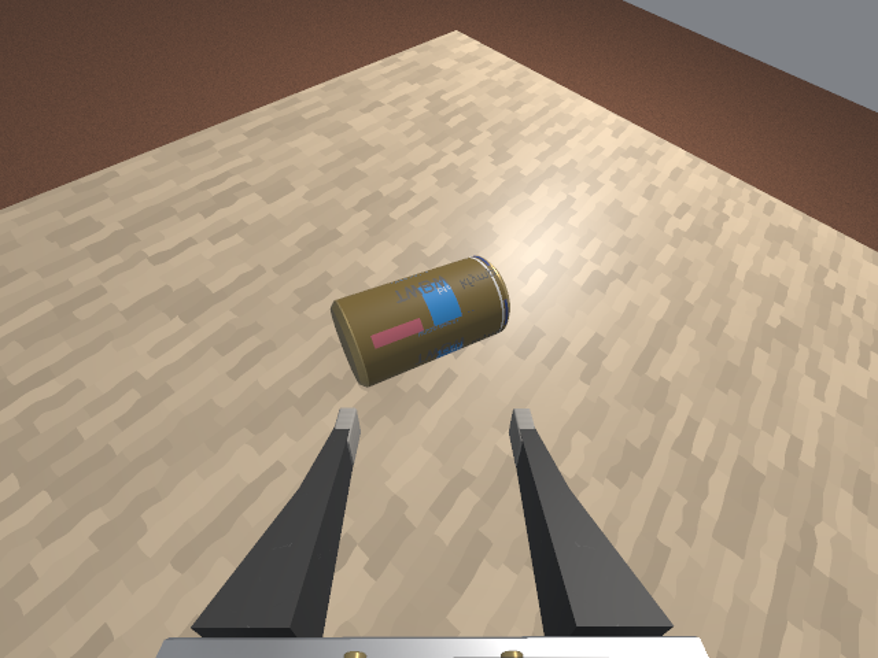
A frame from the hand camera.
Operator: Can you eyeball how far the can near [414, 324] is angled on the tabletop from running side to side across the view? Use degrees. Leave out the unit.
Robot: 27
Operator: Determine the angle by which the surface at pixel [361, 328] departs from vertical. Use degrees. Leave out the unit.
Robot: 76
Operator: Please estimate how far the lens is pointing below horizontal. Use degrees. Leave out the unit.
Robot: 59
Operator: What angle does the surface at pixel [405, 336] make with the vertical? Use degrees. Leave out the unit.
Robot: 49
